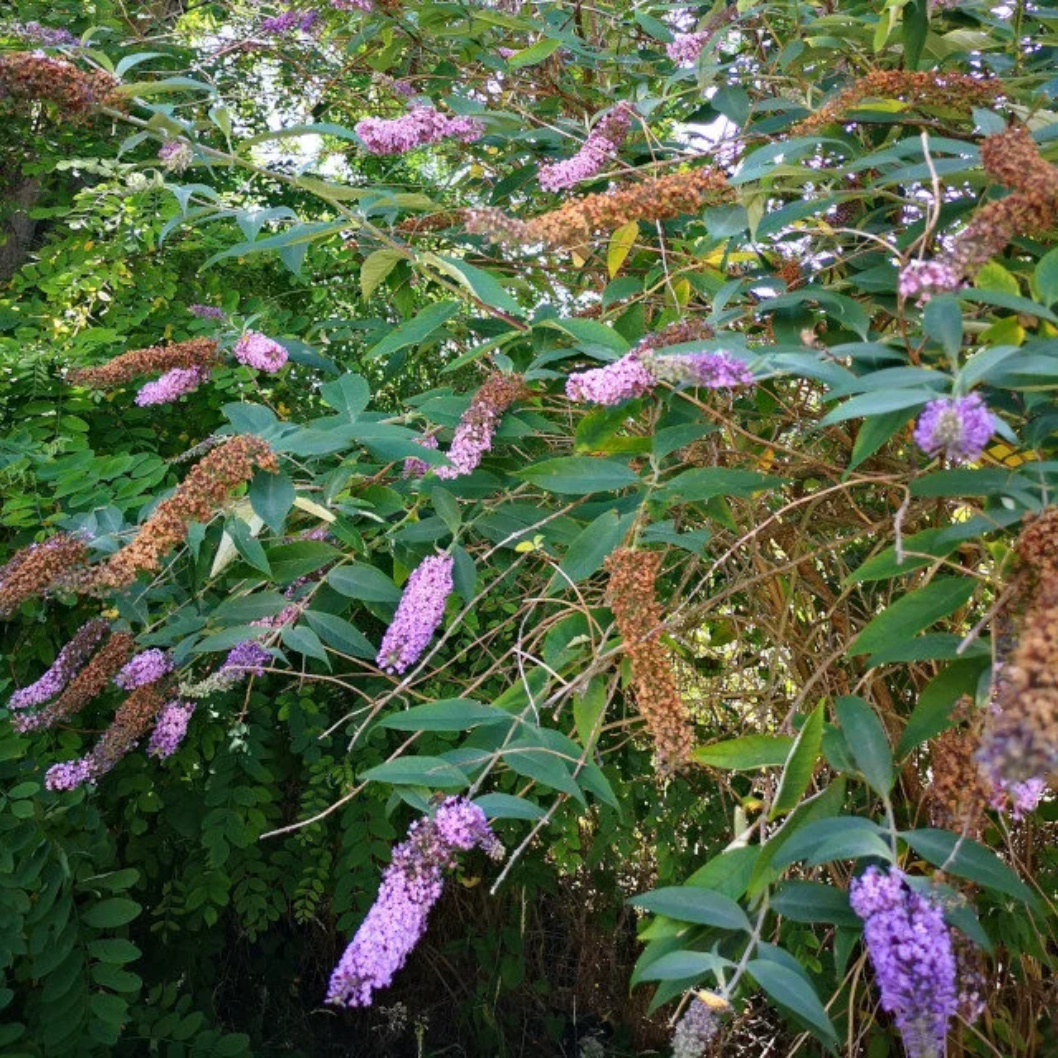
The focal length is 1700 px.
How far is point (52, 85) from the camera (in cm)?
138.9
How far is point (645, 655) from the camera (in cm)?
119.2
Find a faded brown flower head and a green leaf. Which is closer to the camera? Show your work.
Faded brown flower head: pixel (605, 209), depth ≈ 131.0 cm
Green leaf: pixel (913, 614), depth ≈ 115.2 cm
Depths: 115.2 < 131.0
Closer: green leaf
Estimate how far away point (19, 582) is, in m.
1.423
